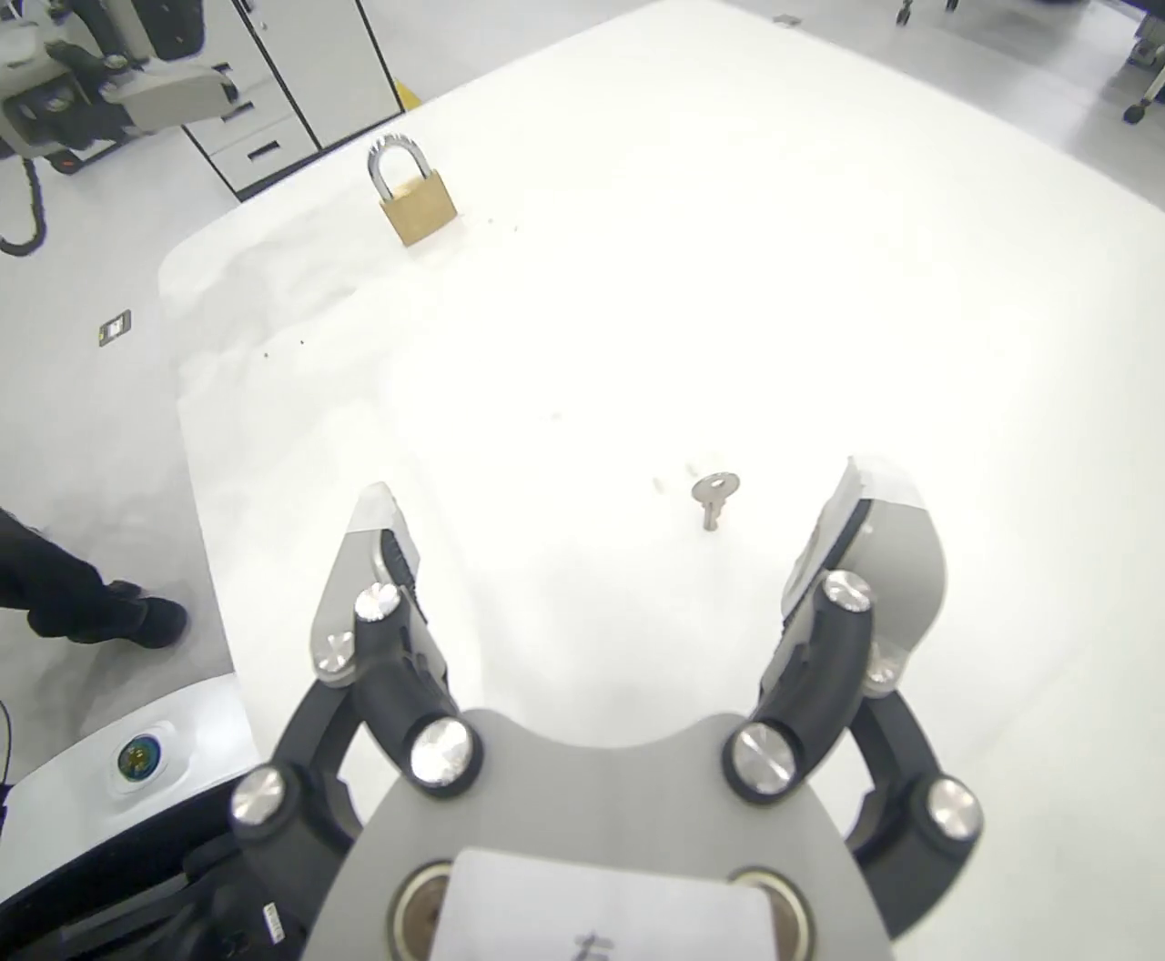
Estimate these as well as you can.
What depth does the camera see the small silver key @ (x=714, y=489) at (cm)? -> I'd say 17.3 cm.
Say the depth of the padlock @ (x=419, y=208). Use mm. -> 293 mm from the camera.
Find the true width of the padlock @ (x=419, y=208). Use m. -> It's about 0.040 m across.
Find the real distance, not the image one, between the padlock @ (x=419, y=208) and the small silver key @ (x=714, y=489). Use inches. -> About 11.0 in.
